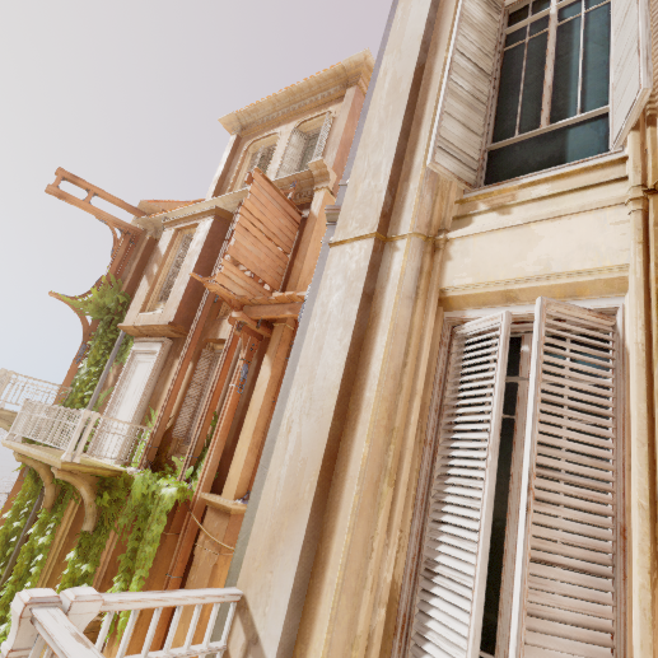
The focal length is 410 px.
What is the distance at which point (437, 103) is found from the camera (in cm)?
379

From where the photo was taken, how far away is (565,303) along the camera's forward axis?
2.34 meters

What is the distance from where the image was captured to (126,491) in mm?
9804

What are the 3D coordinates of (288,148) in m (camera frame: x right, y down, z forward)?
(-1.23, -5.63, 12.97)

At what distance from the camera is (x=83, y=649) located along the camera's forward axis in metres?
1.61

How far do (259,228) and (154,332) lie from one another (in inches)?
197

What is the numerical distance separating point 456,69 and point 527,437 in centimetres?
342

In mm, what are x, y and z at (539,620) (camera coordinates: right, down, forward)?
(982, 1360, 1807)

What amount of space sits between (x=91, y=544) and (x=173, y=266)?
791 centimetres

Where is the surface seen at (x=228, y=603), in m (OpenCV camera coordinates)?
(-0.74, 2.05, 3.02)

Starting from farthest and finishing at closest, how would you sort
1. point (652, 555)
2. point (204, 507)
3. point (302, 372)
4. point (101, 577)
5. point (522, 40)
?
1. point (101, 577)
2. point (204, 507)
3. point (522, 40)
4. point (302, 372)
5. point (652, 555)

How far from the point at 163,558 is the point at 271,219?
26.0 feet

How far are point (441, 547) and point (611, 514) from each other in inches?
37.6

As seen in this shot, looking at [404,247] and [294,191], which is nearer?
[404,247]

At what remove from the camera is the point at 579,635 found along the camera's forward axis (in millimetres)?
1782

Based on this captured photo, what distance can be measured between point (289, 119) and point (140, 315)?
26.2 ft

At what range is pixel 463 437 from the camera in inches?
100

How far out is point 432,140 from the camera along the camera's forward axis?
3.45m

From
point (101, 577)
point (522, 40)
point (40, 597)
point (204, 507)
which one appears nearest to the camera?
point (40, 597)

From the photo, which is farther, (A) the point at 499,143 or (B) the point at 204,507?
(B) the point at 204,507

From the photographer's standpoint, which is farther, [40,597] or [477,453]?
[477,453]

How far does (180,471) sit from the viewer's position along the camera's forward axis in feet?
31.5

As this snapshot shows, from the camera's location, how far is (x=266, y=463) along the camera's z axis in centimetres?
338
